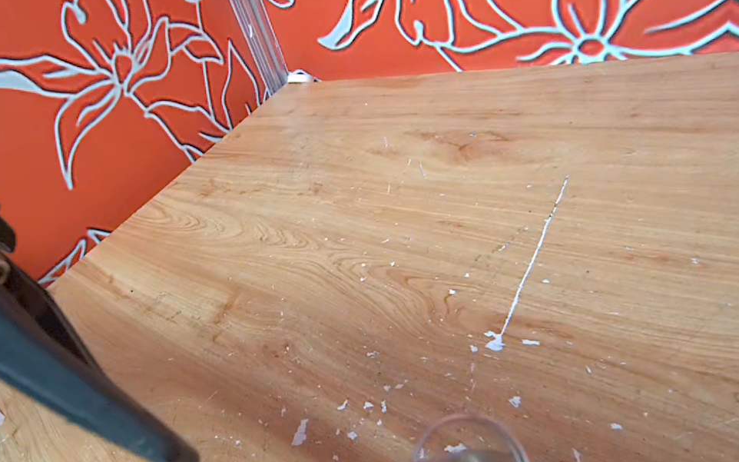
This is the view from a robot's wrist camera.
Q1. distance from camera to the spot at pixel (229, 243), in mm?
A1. 561mm

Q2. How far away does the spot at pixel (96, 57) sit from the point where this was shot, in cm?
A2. 70.7cm

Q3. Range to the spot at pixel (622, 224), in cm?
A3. 40.6cm

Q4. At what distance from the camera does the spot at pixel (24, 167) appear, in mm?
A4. 642mm

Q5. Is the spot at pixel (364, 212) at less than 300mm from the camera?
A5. no

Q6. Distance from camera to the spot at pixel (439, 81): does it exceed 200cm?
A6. no

